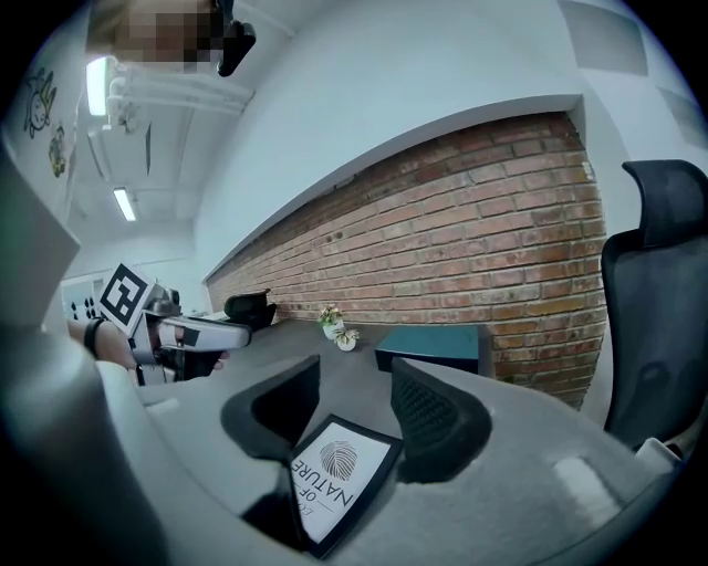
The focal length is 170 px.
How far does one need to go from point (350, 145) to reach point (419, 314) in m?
0.69

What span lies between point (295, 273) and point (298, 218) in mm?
342

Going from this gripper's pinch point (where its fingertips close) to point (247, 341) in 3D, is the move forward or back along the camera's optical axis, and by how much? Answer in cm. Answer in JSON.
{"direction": "forward", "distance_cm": 7.2}

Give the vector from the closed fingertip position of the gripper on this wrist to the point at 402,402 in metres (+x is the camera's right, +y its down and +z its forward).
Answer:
(0.032, 0.012, -0.034)

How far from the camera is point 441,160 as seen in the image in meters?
0.48

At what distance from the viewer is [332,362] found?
1.629 feet

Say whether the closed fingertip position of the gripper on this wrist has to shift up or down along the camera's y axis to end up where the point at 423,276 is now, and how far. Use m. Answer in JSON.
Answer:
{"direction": "up", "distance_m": 0.054}

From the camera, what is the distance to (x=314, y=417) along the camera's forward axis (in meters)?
0.28

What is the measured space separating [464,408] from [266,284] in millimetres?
1477

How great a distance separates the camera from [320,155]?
23.78 inches

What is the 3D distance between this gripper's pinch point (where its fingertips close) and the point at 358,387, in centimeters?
32.7

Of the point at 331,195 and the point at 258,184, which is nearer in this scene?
the point at 331,195

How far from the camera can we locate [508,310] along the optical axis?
440 mm

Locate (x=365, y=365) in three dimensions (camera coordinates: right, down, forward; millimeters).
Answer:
(33, 252, 444)

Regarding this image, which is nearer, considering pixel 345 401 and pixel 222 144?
pixel 345 401

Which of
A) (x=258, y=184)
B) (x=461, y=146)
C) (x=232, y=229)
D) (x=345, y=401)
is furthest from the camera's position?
(x=232, y=229)

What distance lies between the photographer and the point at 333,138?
0.55 metres

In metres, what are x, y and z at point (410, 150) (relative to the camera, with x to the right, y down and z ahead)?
(0.215, -0.479, 0.528)

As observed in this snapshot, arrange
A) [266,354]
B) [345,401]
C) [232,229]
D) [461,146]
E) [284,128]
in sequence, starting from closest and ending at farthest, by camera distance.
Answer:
[345,401]
[461,146]
[266,354]
[284,128]
[232,229]

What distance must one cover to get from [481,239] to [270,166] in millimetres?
1109

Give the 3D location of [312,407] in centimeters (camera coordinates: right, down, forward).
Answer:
(-2.5, 7.8, 8.4)

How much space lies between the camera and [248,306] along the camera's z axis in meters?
0.95

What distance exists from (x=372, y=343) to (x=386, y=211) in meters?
0.50

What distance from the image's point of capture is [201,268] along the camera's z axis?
8.814 ft

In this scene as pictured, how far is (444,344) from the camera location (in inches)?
13.43

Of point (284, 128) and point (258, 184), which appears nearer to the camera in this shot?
point (284, 128)

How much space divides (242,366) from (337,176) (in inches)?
33.17
